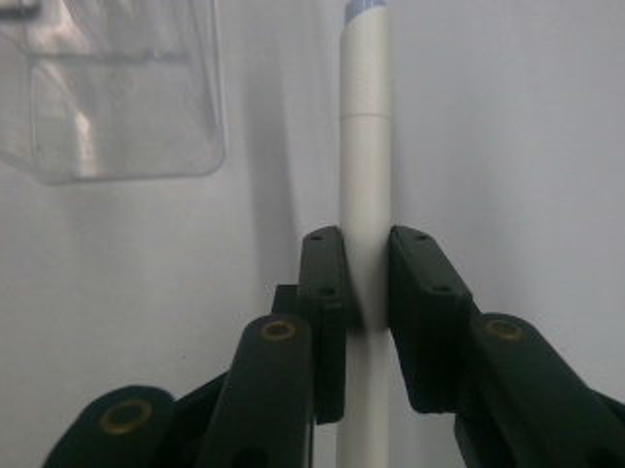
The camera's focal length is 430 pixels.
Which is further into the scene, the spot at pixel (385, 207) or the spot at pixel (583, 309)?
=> the spot at pixel (583, 309)
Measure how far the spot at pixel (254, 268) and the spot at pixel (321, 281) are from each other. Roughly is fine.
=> 67 mm
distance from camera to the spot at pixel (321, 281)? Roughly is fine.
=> 76 mm
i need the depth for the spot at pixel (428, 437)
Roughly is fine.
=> 140 mm
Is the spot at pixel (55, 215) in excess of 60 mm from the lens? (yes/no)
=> yes
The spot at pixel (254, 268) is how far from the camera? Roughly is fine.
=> 140 mm
